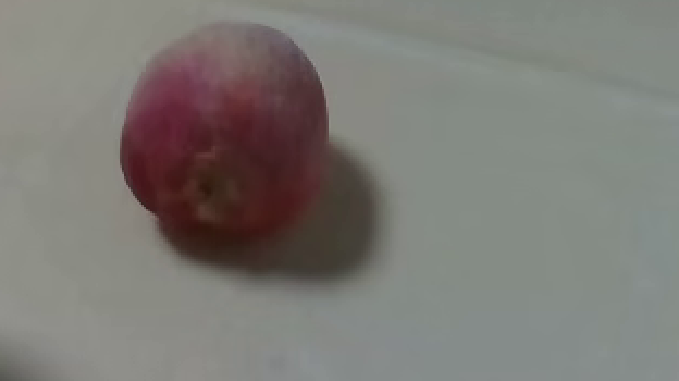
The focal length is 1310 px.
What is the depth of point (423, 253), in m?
0.46
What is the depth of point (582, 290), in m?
0.45
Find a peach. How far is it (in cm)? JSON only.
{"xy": [225, 131], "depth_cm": 41.5}
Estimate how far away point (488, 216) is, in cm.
47.3
